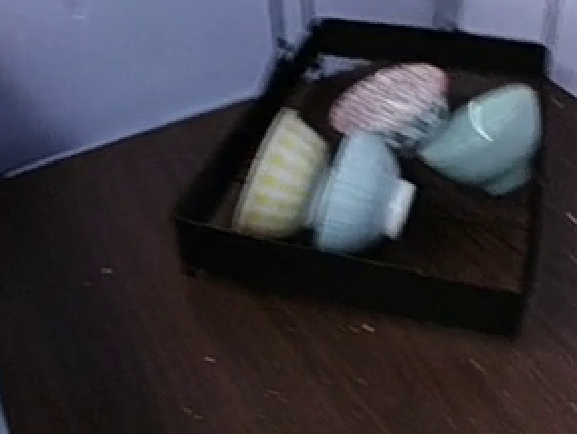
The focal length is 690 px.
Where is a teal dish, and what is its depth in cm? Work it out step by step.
Position in the image: (487, 148)
Opposite edges: (458, 181), (537, 101)
Size in pixels = √((537 − 458)² + (181 − 101)²) = 112 px
Real size ≈ 9.8 cm
Distance = focal length × real size ÷ size in pixels = 690 × 9.8 ÷ 112 = 60.4 cm
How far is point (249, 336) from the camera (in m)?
0.53
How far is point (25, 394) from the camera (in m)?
0.48
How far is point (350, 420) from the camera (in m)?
0.46
